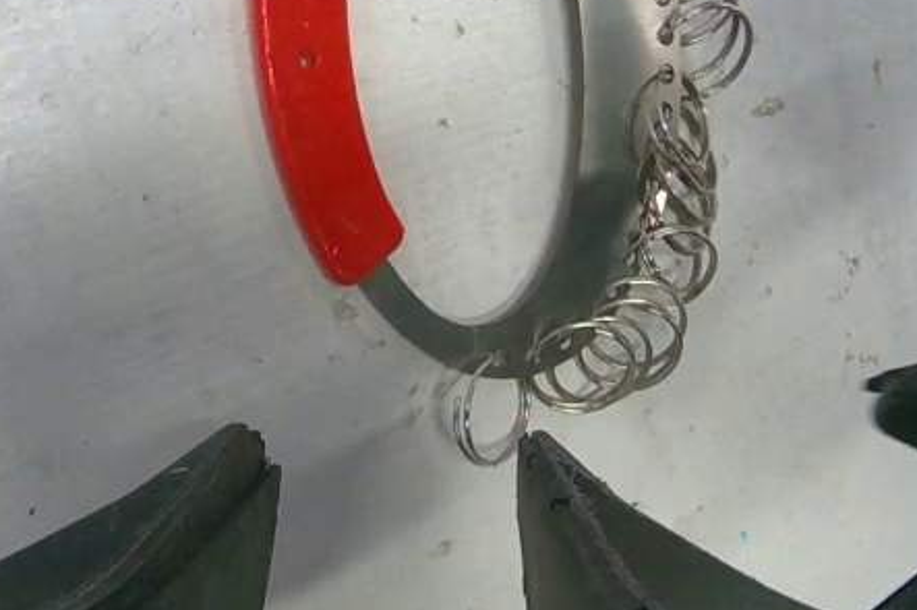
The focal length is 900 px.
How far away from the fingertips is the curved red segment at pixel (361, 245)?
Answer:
~41 mm.
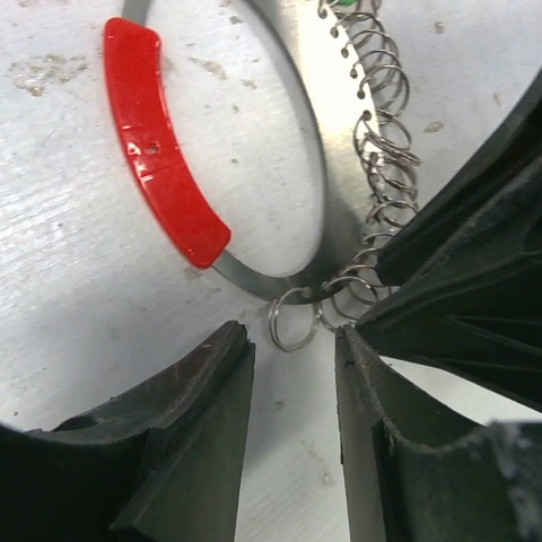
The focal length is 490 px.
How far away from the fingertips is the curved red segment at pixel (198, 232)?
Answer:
~46 mm.
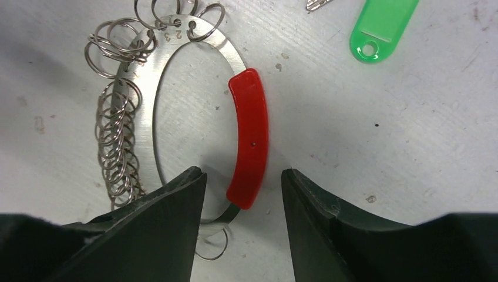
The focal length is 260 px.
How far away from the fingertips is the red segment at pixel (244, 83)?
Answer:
~50 mm.
